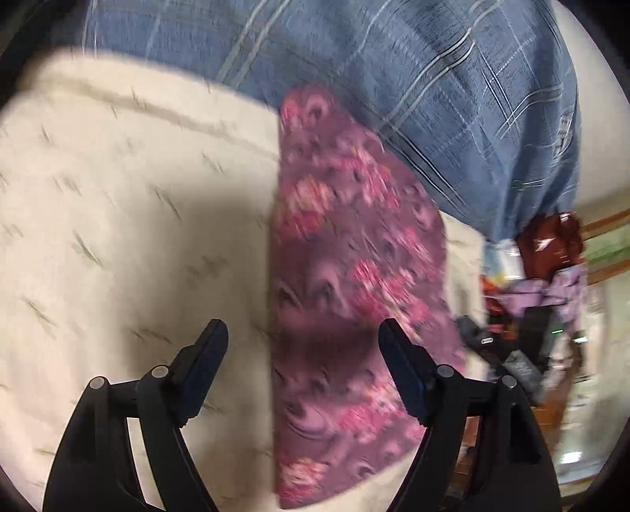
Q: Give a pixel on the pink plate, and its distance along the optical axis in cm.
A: Pink plate not found.
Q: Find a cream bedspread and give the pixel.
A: (x=118, y=237)
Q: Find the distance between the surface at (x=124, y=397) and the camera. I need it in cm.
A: Roughly 5.4 centimeters.
